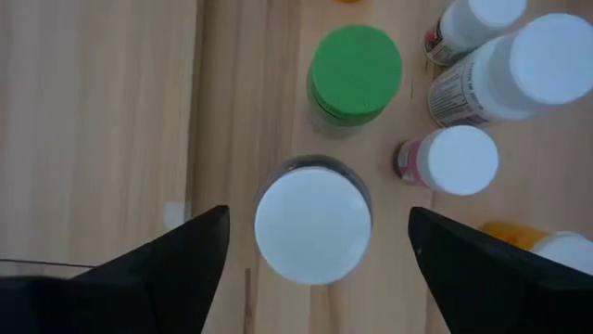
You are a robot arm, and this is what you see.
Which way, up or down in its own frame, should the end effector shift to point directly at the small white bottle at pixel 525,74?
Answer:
Up
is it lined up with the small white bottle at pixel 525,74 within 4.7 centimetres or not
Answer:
No
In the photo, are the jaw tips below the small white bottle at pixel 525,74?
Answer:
Yes
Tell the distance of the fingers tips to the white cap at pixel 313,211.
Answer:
1.4 centimetres
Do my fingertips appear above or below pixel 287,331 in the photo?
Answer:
Above
